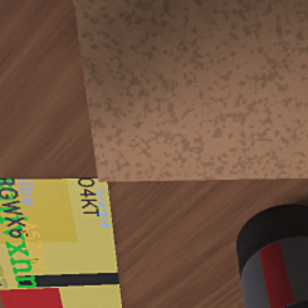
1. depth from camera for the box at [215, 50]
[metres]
Around 0.159 m.
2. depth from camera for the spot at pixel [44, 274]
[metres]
Around 0.247 m.
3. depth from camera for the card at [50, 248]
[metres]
Around 0.238 m.
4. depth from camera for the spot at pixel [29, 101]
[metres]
Around 0.202 m.
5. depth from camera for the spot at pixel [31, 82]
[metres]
Around 0.198 m.
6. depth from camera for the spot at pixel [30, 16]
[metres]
Around 0.186 m.
